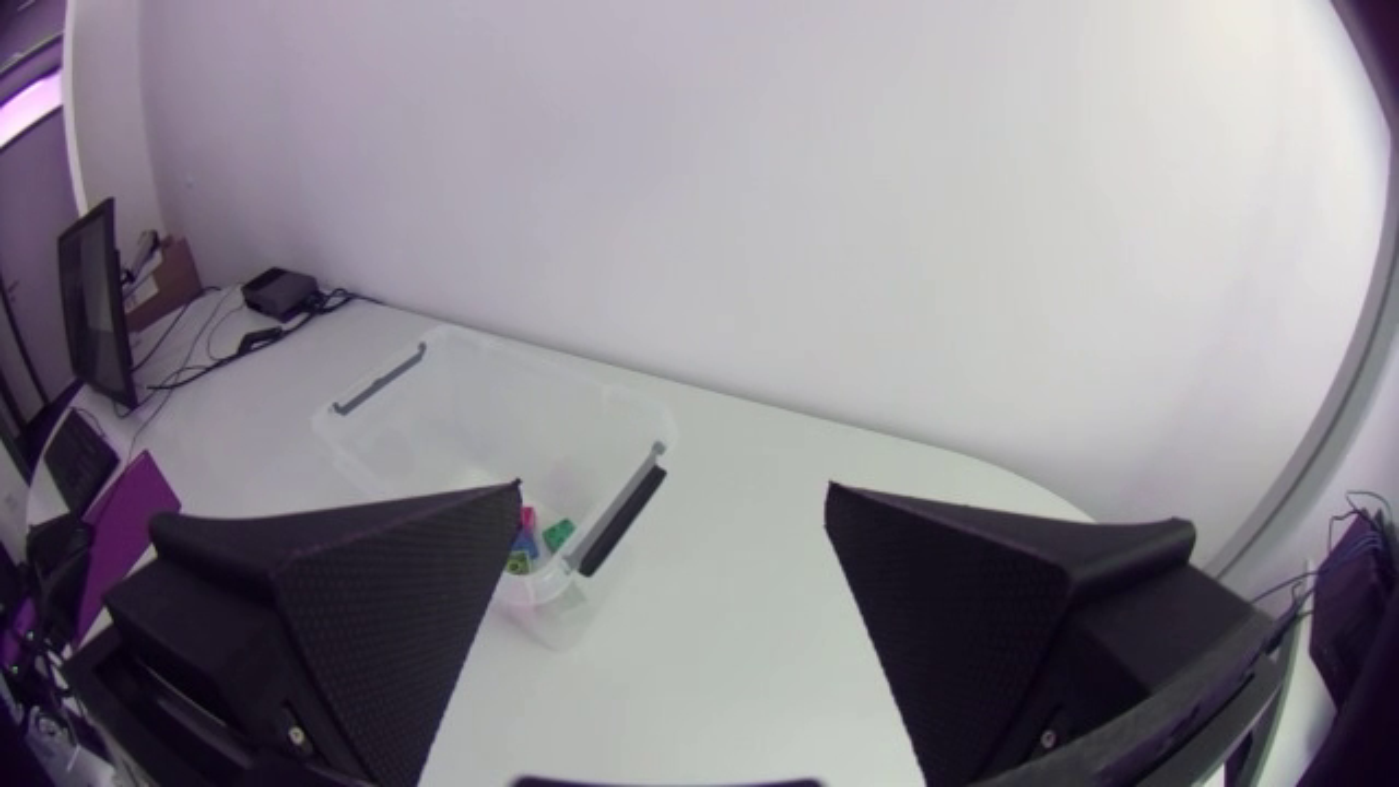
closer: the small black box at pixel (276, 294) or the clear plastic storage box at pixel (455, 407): the clear plastic storage box
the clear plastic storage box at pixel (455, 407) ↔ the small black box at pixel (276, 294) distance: 712 millimeters
